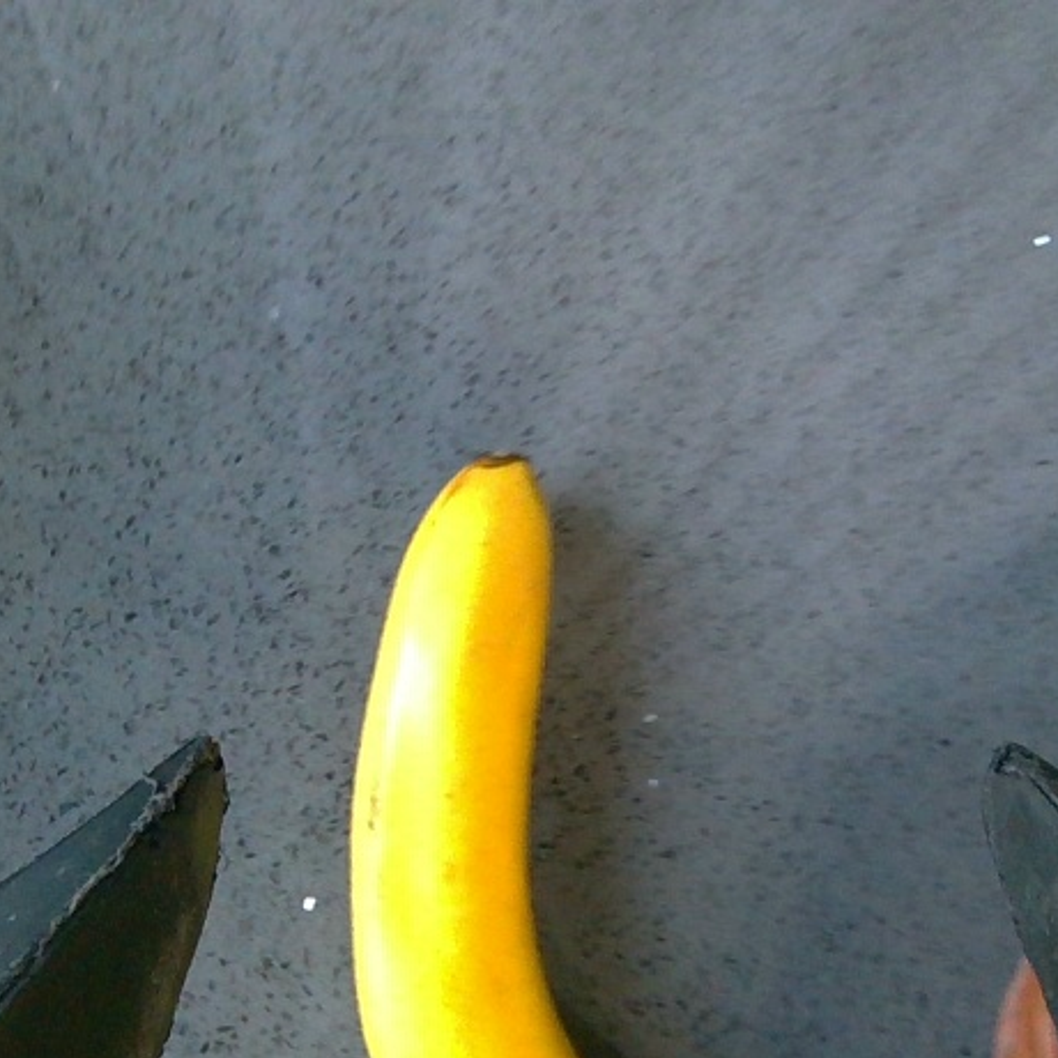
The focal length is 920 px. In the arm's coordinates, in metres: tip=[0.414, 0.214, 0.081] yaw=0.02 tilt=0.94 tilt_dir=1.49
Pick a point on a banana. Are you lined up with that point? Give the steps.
Banana: pixel (461, 1022)
Where the gripper would land if lowered vertically: (492, 855)
Error right in the image ≈ -0.005 m
Error up in the image ≈ -0.031 m
Image right, in the arm's axes = (cos(yaw), sin(yaw)) = (cos(0.02), sin(0.02)) = (1.000, 0.020)
Image up, in the arm's axes = (-sin(yaw), cos(yaw)) = (-0.020, 1.000)
Move = error right · image right + error up · image up = -0.005 · (1.000, 0.020) + (-0.031) · (-0.020, 1.000) = (-0.004, -0.031) m
Target = tip + move = (0.414, 0.214) + (-0.004, -0.031) = (0.410, 0.183) m
Length of the move = √((-0.004)² + (-0.031)²) = 0.031 m
Lined up (within 0.02 m)? 0.031 ≥ 0.02, so no
